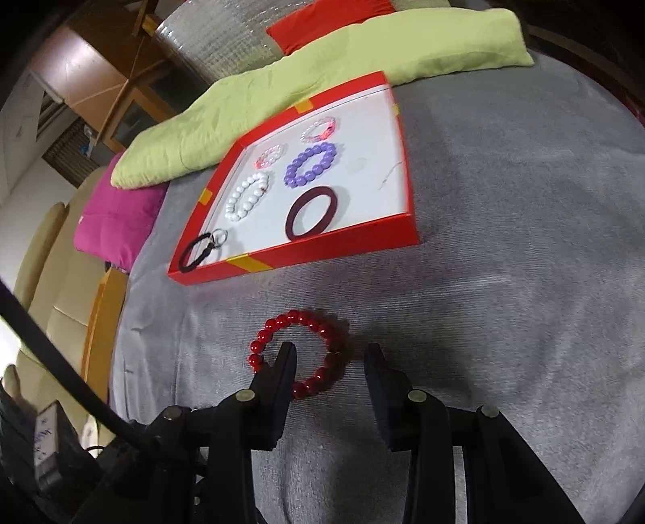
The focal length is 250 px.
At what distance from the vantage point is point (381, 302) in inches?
5.47

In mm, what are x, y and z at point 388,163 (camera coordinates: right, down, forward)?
(50, -99, 180)

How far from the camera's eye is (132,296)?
1.288 feet

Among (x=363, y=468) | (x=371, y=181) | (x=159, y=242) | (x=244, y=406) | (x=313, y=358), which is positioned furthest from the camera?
(x=159, y=242)

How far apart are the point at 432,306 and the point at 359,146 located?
168 millimetres

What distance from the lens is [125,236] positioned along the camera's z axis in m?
0.45

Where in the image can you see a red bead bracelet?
(300, 355)

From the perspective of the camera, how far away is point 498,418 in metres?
0.06

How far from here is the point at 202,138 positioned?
1.135ft

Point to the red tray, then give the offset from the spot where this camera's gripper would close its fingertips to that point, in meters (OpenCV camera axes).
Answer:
[403,236], offset (0.043, -0.064, 0.007)

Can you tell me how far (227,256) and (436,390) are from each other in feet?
0.70

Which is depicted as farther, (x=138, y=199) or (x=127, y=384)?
(x=138, y=199)

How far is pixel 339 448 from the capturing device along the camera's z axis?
114 mm

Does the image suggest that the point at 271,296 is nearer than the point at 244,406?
No

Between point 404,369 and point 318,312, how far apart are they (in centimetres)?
6.5

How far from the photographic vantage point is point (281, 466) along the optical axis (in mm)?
123

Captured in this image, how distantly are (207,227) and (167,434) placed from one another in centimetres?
28.7

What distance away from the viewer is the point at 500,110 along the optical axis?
0.507ft

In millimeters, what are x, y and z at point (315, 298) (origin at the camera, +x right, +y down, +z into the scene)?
(-7, 9, 162)
